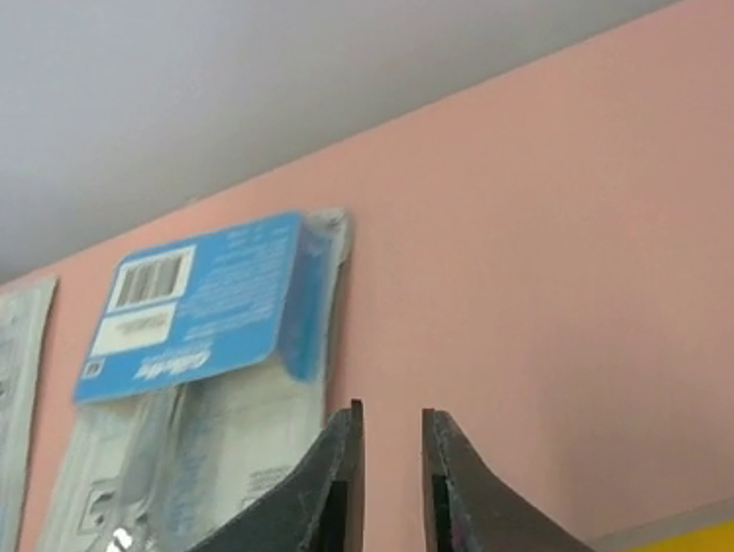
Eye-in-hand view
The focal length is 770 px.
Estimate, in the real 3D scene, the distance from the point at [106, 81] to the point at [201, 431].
approximately 16 centimeters
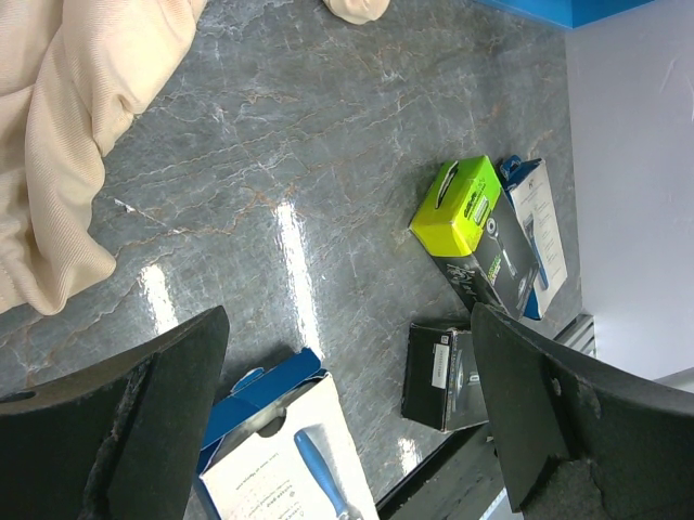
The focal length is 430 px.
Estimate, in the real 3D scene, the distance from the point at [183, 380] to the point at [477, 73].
approximately 52 centimeters
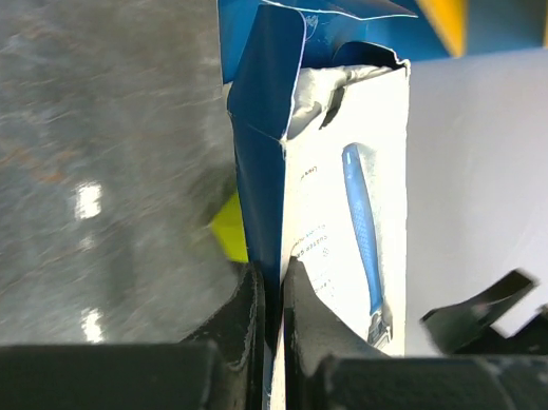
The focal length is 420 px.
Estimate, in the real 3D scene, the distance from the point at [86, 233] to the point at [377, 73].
approximately 21 centimeters
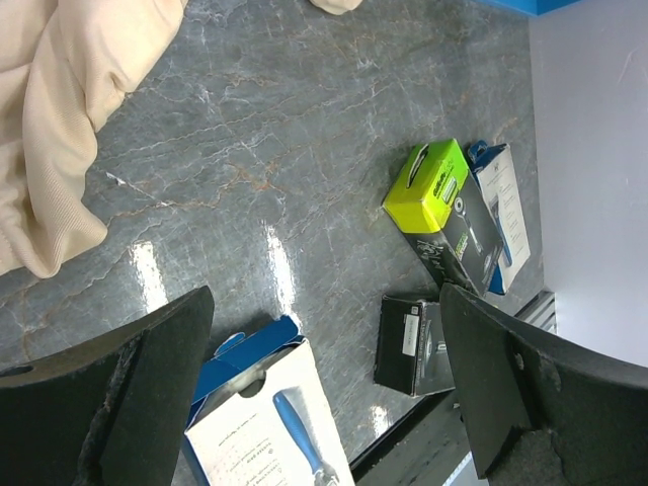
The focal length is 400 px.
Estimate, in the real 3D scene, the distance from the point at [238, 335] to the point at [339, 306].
approximately 13 centimeters
